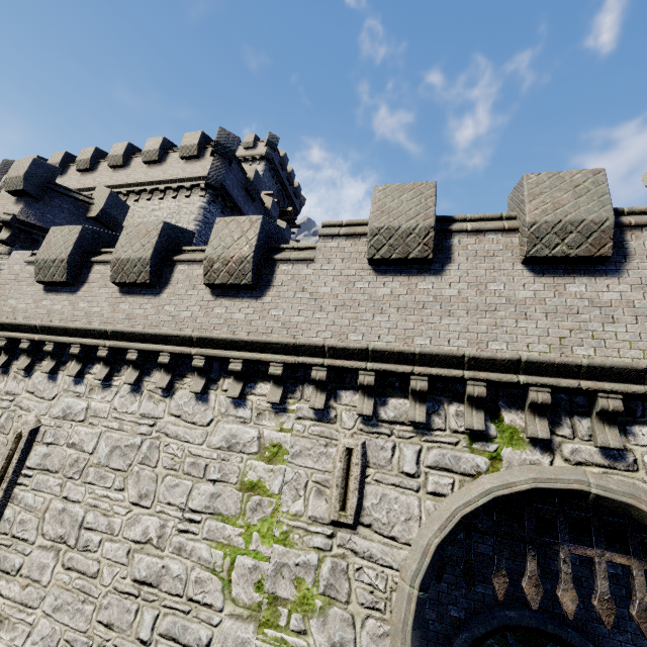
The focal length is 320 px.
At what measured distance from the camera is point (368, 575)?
18.2ft

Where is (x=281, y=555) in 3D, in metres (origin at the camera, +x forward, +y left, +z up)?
(6.01, 0.78, -4.31)

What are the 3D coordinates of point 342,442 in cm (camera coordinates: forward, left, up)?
(634, -37, -233)

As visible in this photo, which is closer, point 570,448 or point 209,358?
point 570,448

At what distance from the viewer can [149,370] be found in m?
8.37

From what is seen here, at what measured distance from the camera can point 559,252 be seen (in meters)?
5.93

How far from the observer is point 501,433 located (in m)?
5.82

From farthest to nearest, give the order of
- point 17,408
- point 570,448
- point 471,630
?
1. point 17,408
2. point 471,630
3. point 570,448

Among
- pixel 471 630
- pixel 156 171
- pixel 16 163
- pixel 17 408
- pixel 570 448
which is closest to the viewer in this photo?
pixel 570 448

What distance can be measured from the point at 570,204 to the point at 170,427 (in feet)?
31.3

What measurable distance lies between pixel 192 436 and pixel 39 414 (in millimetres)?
4896

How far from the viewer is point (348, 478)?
6.16 m

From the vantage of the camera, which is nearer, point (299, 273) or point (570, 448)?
point (570, 448)

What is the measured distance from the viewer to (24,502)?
7883mm

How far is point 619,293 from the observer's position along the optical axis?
224 inches

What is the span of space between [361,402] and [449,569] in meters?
4.54

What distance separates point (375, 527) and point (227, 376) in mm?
4433

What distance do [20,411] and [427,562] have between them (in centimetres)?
1085

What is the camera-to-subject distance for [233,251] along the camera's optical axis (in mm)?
7754

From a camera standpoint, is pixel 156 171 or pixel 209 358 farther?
pixel 156 171

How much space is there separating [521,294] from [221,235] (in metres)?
6.76

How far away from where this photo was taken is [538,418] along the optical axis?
5.64m

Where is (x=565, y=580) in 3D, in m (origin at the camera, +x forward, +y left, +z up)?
(5.34, -4.00, -4.25)
